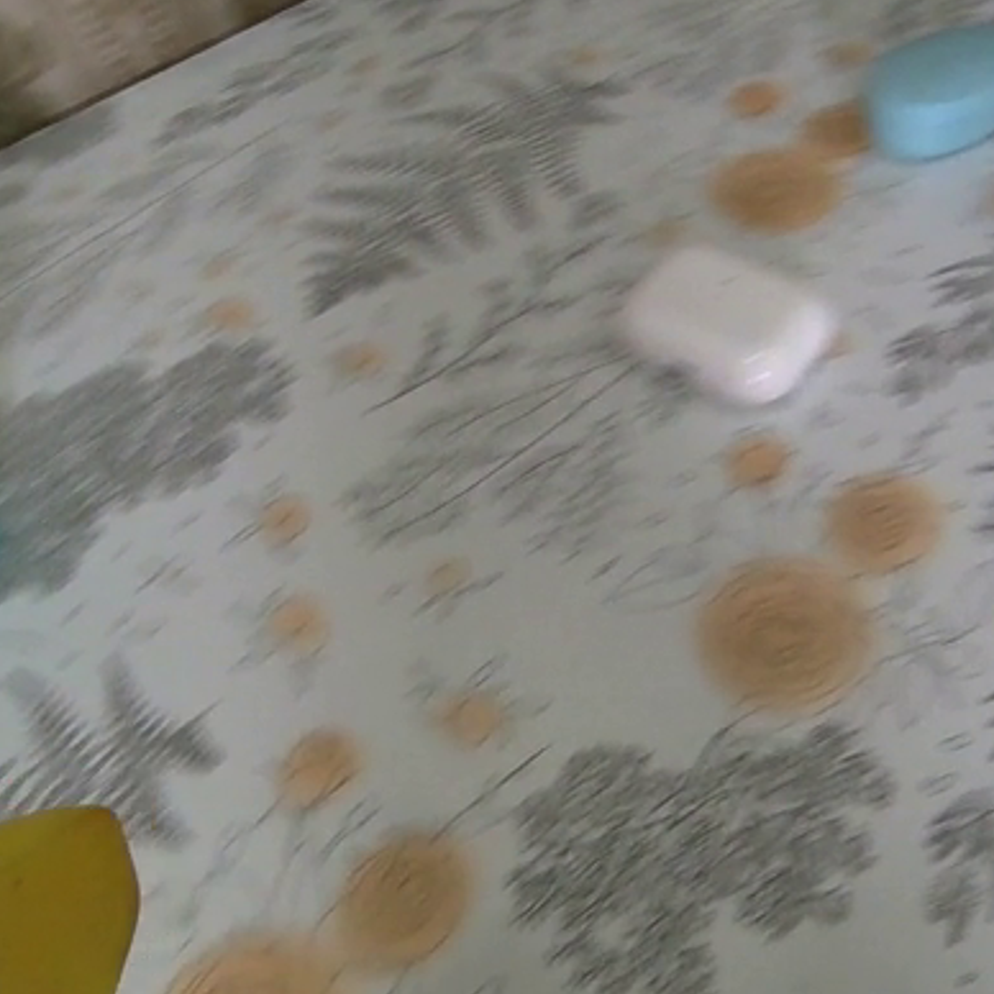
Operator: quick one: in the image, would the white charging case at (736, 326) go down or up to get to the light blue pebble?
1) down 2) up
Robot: 2
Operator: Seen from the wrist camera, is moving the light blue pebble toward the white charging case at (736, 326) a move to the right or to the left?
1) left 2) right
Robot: 1
